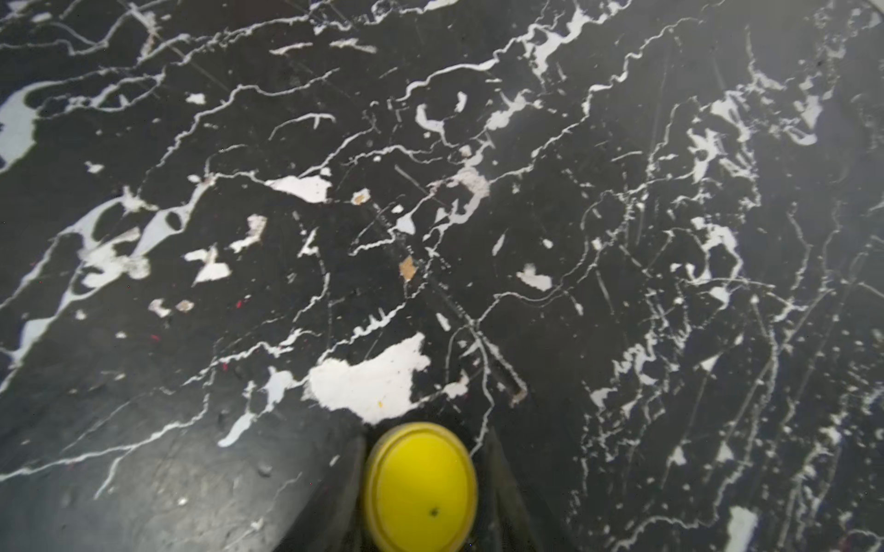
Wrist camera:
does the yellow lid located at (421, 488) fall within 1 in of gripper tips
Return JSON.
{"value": true}
